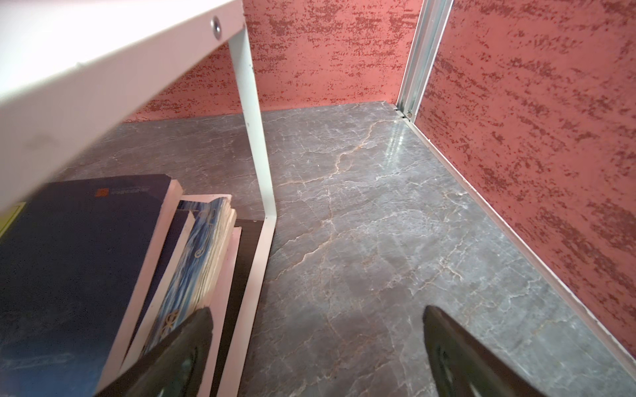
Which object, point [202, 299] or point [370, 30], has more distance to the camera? point [370, 30]
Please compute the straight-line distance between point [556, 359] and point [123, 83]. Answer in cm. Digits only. 28.4
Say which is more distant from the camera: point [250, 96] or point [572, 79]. point [572, 79]
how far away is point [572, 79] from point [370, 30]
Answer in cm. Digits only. 27.2
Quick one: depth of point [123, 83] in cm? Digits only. 6.3
